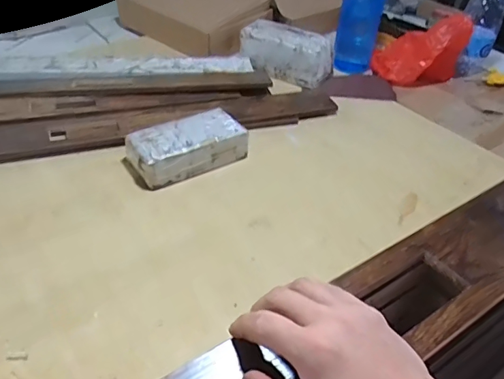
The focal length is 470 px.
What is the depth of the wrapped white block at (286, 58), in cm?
115.8
